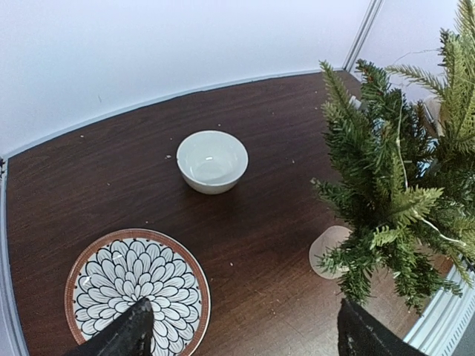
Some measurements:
Taking the white bowl at column 211, row 157 as reference, the plate at column 130, row 265 appears on the left side in the photo.
Considering only the image's vertical axis, the way the white bowl at column 211, row 157 lies from the plate at column 130, row 265 is up.
